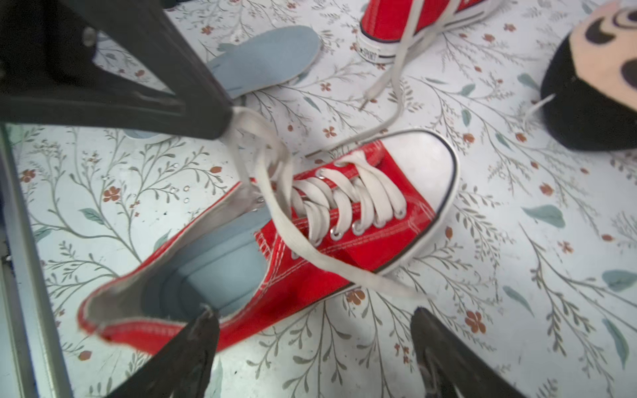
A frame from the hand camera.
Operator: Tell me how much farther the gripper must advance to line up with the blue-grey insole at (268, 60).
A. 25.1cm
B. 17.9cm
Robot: A. 25.1cm
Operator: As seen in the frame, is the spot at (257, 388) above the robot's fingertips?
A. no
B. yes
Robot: A. no
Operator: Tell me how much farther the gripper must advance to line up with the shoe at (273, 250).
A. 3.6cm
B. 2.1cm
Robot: A. 3.6cm
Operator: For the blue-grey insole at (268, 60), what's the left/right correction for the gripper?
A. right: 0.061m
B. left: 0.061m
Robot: B. left: 0.061m
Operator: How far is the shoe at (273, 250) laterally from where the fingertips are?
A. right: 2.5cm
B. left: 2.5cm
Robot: B. left: 2.5cm
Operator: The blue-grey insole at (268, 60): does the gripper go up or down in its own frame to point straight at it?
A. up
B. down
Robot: A. up
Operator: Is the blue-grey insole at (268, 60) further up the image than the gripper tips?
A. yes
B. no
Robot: A. yes
